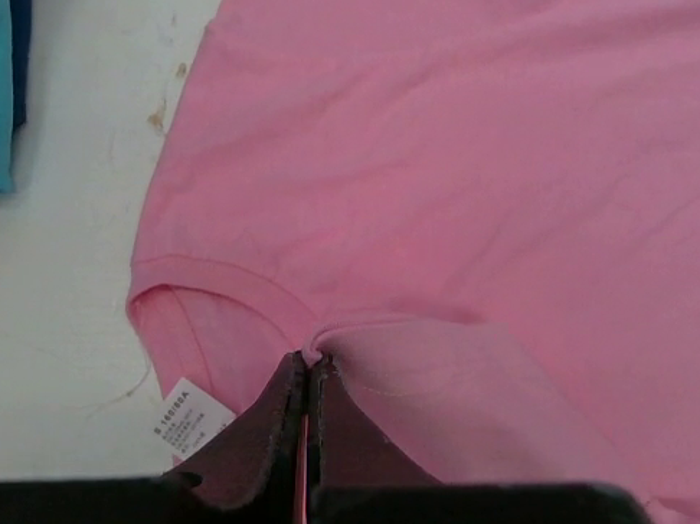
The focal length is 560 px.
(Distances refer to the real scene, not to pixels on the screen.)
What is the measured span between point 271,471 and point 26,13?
0.32 m

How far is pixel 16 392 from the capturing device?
269 millimetres

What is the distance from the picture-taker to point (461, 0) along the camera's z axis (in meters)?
0.31

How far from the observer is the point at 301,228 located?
282 mm

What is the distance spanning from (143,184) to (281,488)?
24.9 centimetres

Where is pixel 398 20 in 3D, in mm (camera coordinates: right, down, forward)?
(26, -131, 305)

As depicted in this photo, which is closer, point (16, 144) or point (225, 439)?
point (225, 439)

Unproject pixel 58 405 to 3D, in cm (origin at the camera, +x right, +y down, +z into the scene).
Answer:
(-14.1, 6.9, 26.7)

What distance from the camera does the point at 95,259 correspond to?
0.28 m

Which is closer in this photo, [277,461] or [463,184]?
[277,461]

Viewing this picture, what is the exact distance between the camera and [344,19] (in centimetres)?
30.5

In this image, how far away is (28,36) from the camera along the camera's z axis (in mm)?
300

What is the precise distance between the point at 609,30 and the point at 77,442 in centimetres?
34.6

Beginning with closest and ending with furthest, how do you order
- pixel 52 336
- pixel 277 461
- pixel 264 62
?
pixel 277 461 → pixel 52 336 → pixel 264 62

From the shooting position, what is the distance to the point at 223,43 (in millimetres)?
302

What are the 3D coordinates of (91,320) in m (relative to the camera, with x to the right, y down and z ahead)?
(-0.128, 0.029, 0.275)

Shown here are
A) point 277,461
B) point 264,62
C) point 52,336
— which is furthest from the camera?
point 264,62

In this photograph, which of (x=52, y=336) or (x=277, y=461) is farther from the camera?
(x=52, y=336)

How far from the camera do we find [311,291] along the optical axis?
27.6 centimetres

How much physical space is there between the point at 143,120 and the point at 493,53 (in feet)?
0.62

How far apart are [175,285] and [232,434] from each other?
19.3 cm

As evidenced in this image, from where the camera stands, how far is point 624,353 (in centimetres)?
27.0

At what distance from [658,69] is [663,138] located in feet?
0.13
